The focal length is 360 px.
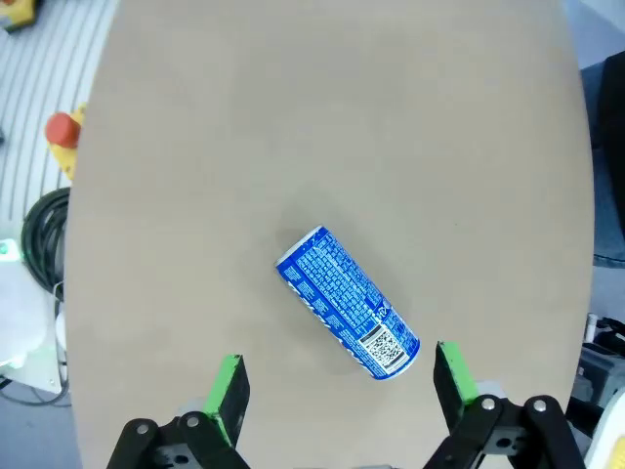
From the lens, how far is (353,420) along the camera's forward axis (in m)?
0.294

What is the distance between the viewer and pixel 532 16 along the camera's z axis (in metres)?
0.279

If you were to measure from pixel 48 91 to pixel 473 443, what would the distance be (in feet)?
2.214

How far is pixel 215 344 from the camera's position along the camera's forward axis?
28.7 cm

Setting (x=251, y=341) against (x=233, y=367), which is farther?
(x=251, y=341)

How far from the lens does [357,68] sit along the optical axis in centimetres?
28.5

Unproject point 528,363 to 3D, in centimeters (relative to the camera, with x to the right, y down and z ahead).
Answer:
(22.9, 12.0, 29.7)

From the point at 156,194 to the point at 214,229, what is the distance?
0.060m

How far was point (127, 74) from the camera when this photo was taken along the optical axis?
0.281m

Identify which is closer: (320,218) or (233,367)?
(233,367)

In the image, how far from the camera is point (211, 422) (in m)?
0.095

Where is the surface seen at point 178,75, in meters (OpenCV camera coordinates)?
(-0.112, -0.153, 0.281)

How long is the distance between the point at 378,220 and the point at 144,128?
0.718 ft

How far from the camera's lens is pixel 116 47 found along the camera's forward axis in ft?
0.917

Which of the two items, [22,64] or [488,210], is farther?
[22,64]

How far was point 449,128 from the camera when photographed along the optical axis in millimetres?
287

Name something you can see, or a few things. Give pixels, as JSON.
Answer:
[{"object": "blue can", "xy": [347, 303]}]

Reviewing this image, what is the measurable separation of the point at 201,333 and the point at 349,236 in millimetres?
148
